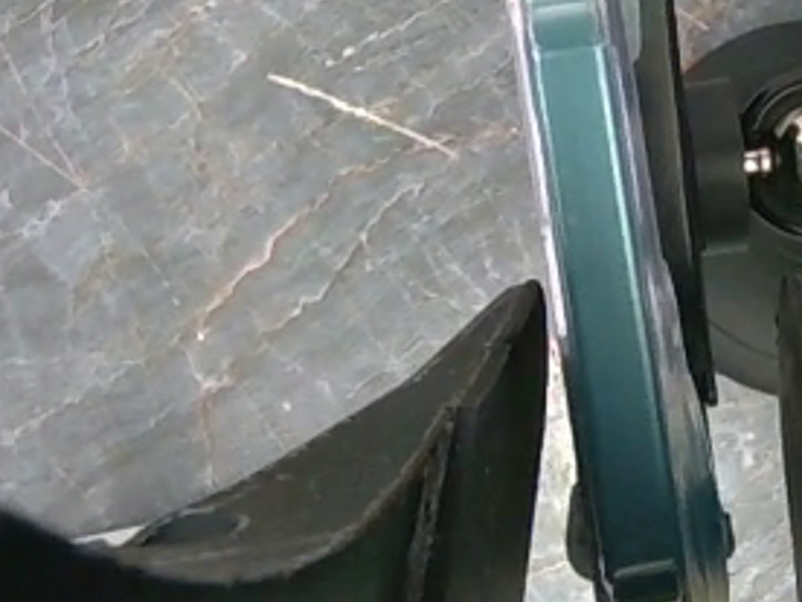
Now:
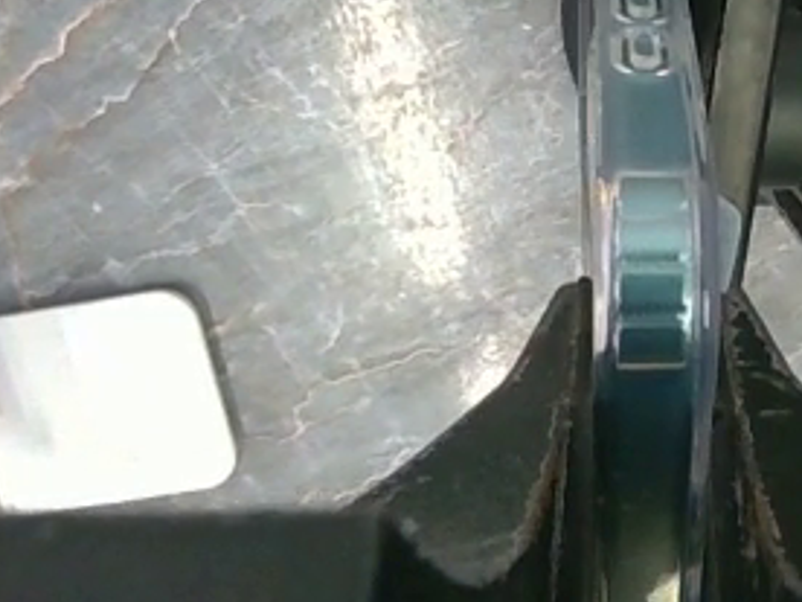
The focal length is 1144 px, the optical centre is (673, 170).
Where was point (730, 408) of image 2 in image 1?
on the gripper
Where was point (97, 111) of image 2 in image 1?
[293, 312]
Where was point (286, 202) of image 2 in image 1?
hidden
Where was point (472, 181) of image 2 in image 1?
hidden
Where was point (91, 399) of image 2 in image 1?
out of view
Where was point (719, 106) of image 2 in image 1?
moved
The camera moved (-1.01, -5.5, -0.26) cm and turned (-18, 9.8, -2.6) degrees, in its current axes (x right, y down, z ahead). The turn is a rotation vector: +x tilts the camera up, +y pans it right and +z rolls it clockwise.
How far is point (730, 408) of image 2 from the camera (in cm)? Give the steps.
In image 1: it moves with the camera, so can't triangulate
Depth ~ 10.1 cm
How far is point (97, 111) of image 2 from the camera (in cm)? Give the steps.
In image 1: (293, 312)
Lens distortion: small
With the camera's turn undone = (293, 312) rotated by (18, -9.8, 2.6) degrees = (54, -79)
Disparity in y = -79 - 111 = -190 px
Pixels from centre = -79 - 170 = -249 px
Depth = (focal length * move down - pixels from centre * move ahead) / disparity = (1144 * (-5.5) - (-249) * (-0.26)) / (-190) = (-6292 - 64.74) / (-190) = -6356.74 / (-190) = 33.5 cm
